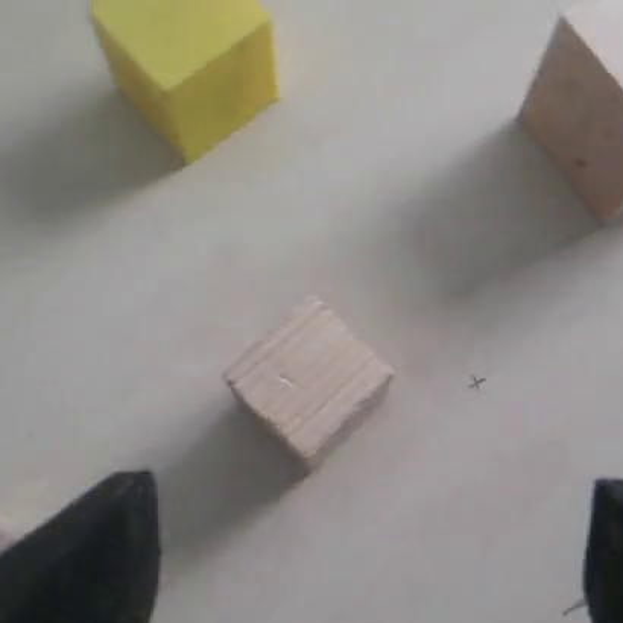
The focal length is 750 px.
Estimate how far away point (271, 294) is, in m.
0.36
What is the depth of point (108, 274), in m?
0.36
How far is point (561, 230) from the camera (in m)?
0.38
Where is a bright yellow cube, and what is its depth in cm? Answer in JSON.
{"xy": [192, 61], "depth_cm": 32.7}
